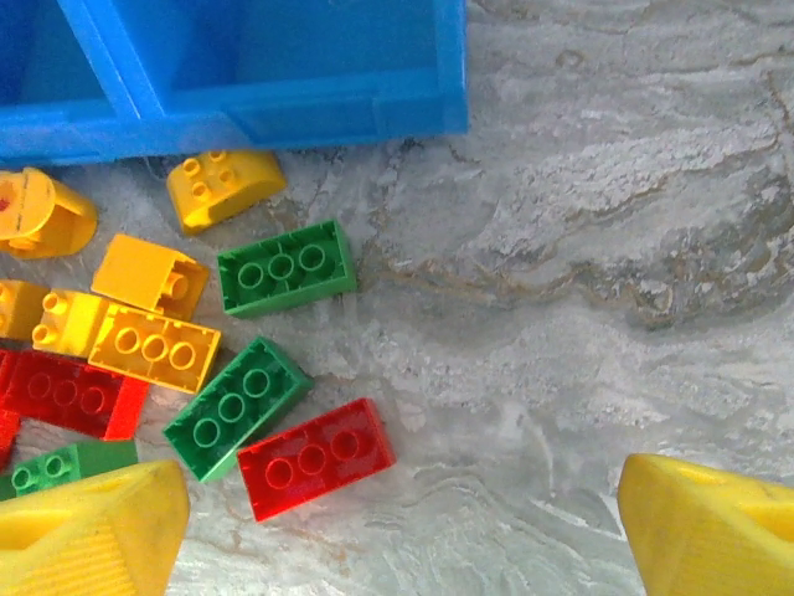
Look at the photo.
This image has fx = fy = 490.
If someone blew on the green brick at pixel (x=235, y=407) from the side facing away from the middle of the photo, which way would it drift in the image, left or right? right
If I add a logo on one half, which half makes it overlap the green brick at pixel (x=235, y=407), right or left? left
